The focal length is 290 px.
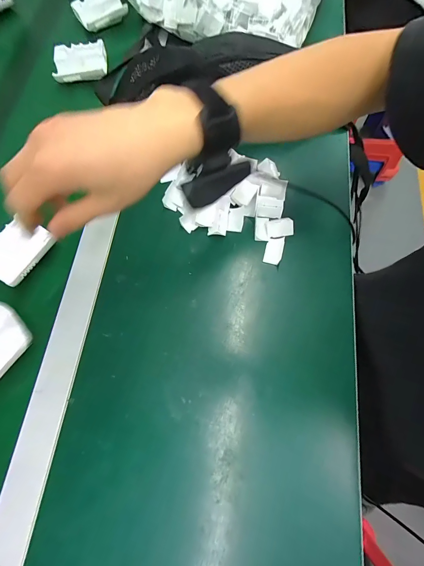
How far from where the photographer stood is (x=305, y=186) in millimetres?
437

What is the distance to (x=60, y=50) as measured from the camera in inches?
17.93

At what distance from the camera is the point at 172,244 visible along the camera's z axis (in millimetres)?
365

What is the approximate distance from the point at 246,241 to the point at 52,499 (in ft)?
1.10

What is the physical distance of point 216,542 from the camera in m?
0.26

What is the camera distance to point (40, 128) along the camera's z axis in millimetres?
197

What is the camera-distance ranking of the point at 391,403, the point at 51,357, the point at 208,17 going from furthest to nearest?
the point at 208,17 > the point at 51,357 > the point at 391,403

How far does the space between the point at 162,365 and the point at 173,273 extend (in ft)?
0.35

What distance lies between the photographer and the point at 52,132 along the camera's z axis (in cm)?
19.4

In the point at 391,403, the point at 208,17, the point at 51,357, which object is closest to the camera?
the point at 391,403

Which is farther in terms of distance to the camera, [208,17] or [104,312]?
[208,17]

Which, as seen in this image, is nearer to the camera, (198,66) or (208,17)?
(198,66)

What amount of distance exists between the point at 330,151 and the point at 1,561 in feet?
1.91

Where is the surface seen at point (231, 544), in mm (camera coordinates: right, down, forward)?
(18, 238, 261)

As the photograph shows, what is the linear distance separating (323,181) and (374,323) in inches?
9.20

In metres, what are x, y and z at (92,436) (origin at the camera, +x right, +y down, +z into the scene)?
(-0.123, 0.157, 0.294)

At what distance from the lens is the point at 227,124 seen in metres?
0.22

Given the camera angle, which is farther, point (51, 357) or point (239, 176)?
point (51, 357)

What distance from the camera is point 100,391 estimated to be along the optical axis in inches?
12.06

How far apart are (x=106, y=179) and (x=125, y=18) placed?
0.49 meters

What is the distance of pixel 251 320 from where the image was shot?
332 millimetres

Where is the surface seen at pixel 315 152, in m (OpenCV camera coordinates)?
(0.146, -0.184, 0.404)

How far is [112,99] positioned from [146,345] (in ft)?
1.09
